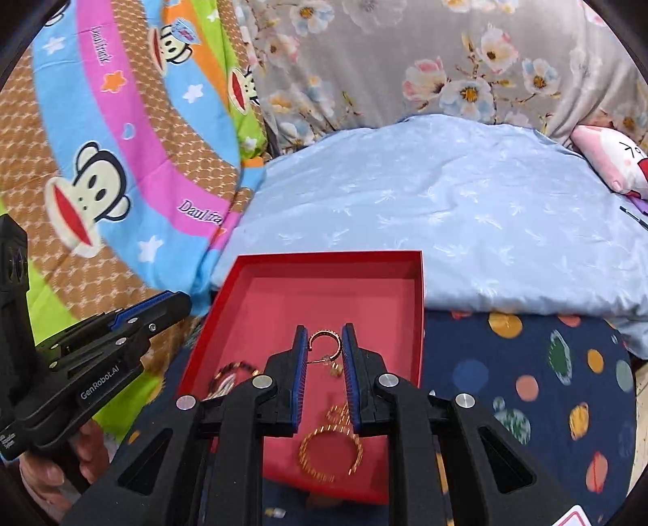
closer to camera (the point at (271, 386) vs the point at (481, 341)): The point at (271, 386)
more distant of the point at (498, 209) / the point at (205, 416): The point at (498, 209)
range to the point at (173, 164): 48.2 centimeters
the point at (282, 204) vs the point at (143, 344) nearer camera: The point at (143, 344)
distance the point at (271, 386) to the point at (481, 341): 26.0 centimeters
